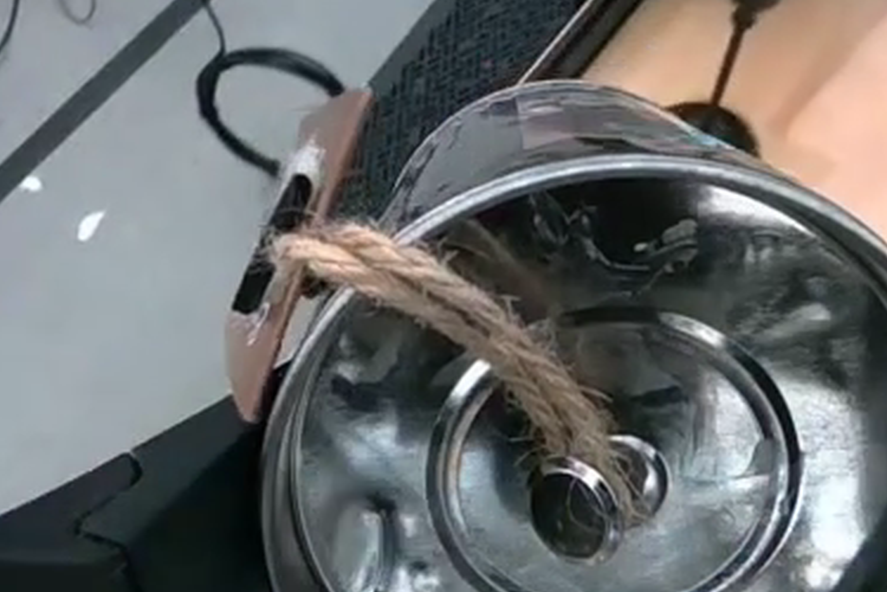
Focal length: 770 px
If I stand where the camera is, which way do I move my hand to go from the jute wick at (460, 330) to the held can at (625, 439), left or right?
Answer:
right
Would cropping away the left half of the photo leave the held can at (625, 439) in it?
Answer:
yes
